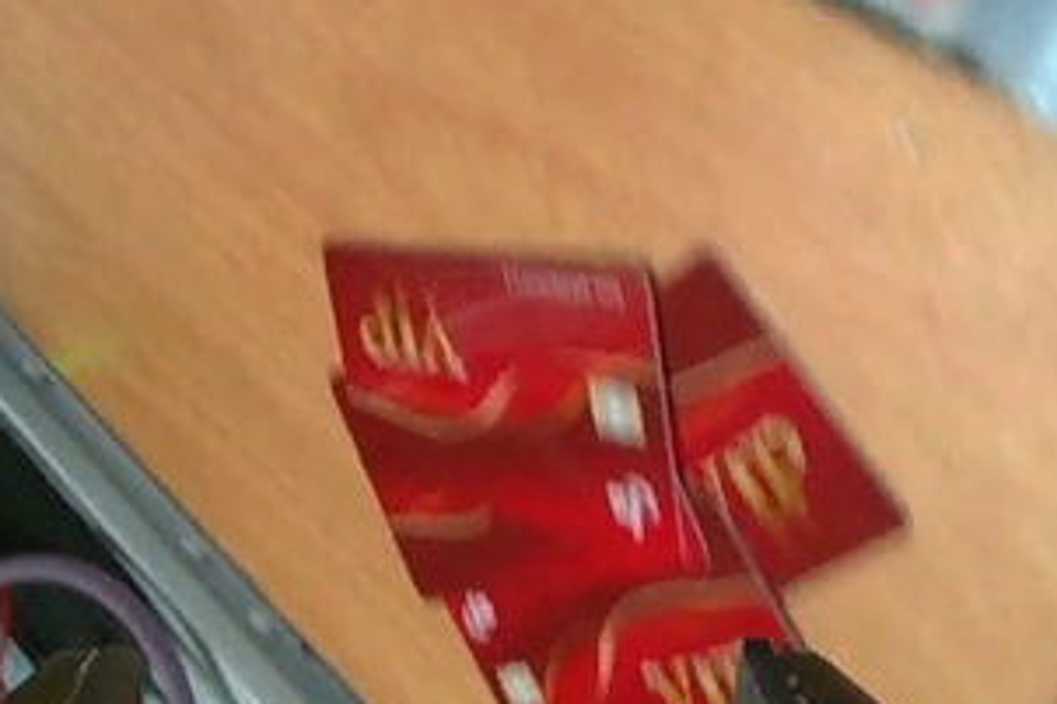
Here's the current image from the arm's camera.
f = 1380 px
the red vip card seen at x=768, y=464 distance to camera = 0.222 meters
